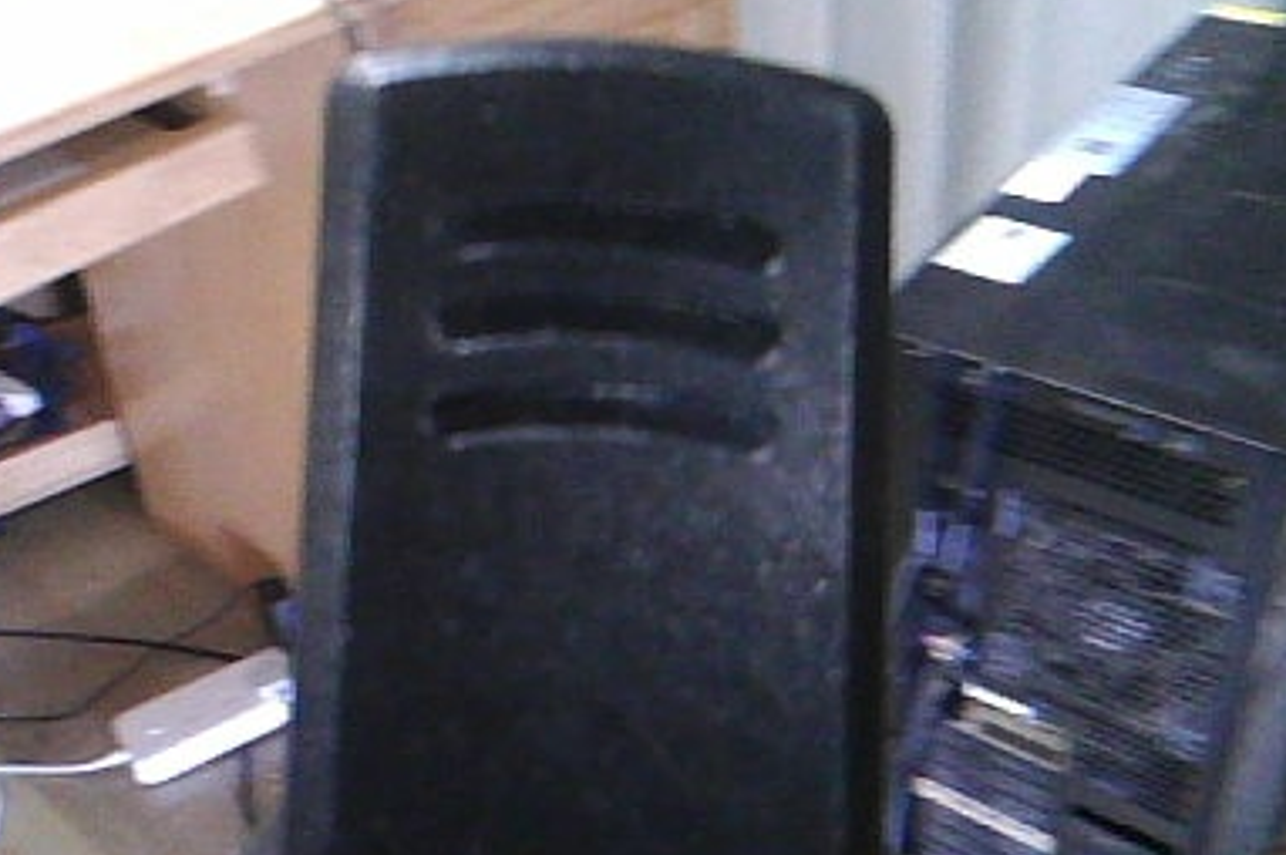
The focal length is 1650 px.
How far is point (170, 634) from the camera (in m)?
1.660
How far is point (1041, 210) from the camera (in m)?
1.050
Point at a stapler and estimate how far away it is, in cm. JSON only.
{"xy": [584, 668], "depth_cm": 9.3}
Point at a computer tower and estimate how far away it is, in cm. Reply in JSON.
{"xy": [1203, 530], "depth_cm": 89.7}
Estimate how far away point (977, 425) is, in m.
0.950
